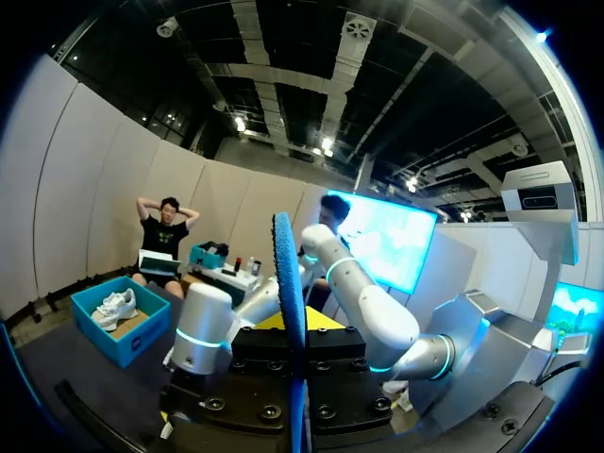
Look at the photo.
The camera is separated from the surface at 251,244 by 2.4 metres.
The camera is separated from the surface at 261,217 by 2.4 metres.
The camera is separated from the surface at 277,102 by 4.5 metres.
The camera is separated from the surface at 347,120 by 4.6 metres.
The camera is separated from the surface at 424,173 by 5.2 metres.
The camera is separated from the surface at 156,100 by 3.3 metres.
